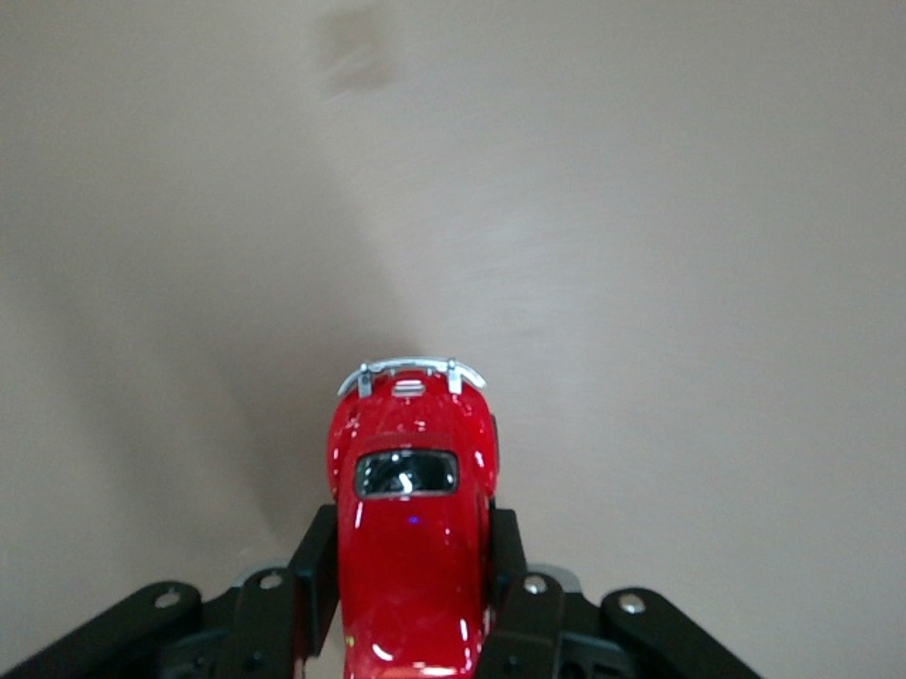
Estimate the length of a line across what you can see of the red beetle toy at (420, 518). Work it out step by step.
True size ~ 3.7 cm
Edge pixels: (339, 518), (489, 518)
Size in pixels = 489 - 339 = 150 px
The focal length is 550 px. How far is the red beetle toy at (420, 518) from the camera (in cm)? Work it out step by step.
Distance = focal length * true size / size in pixels = 550 * 3.7 / 150 = 13.6 cm
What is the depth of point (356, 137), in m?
0.200
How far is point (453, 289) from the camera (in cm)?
20.4
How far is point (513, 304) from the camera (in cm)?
20.7
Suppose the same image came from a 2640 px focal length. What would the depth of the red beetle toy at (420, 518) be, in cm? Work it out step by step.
Distance = focal length * true size / size in pixels = 2640 * 3.7 / 150 = 65.1 cm
